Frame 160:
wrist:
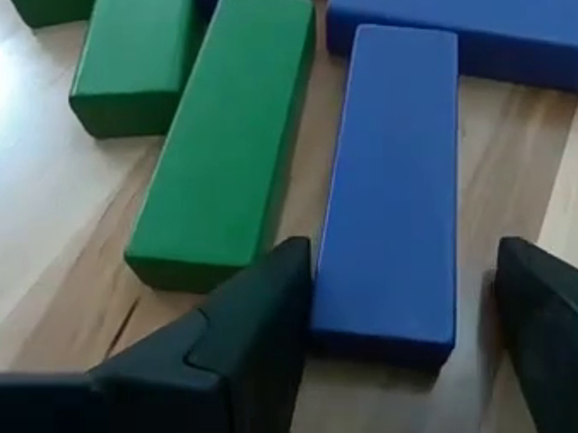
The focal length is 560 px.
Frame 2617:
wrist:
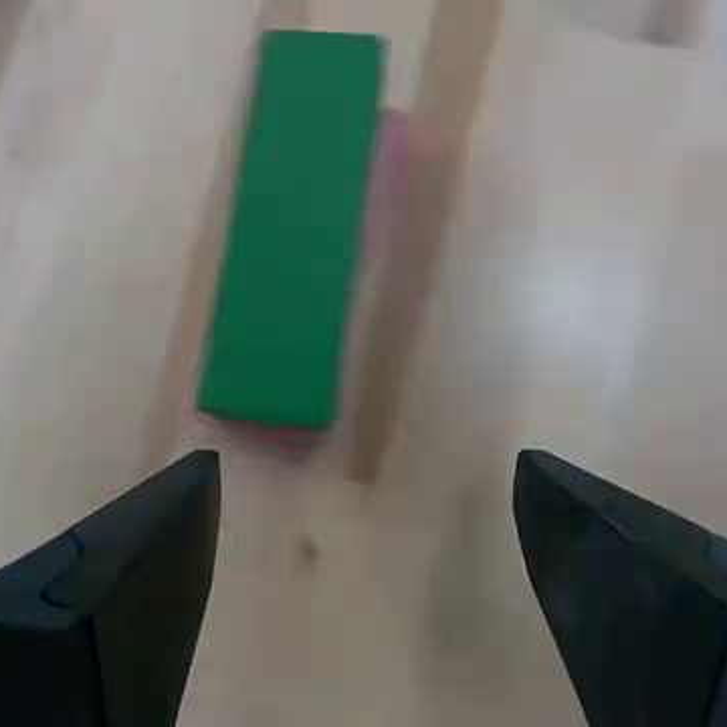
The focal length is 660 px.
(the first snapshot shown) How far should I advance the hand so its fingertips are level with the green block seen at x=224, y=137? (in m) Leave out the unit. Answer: 0.010
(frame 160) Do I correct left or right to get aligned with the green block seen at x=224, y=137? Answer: left
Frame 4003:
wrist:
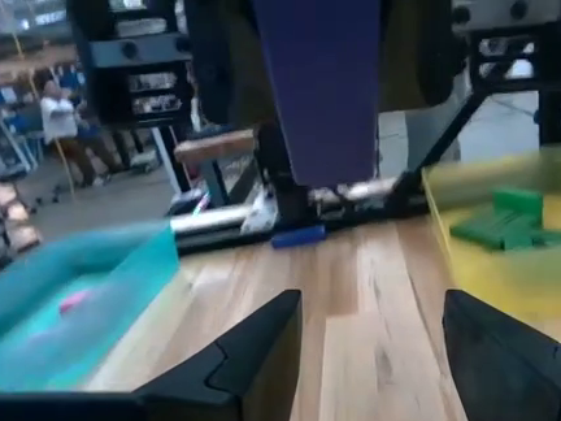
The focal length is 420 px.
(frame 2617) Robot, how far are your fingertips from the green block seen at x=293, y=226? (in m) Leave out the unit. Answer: 0.045
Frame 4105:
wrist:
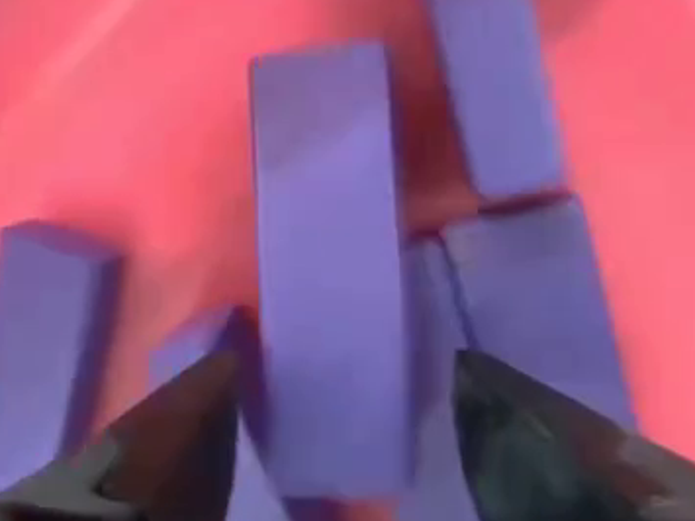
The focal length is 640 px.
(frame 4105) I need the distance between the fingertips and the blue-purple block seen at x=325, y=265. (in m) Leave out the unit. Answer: 0.022
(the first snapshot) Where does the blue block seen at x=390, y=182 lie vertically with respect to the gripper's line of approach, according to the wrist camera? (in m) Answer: up: 0.017
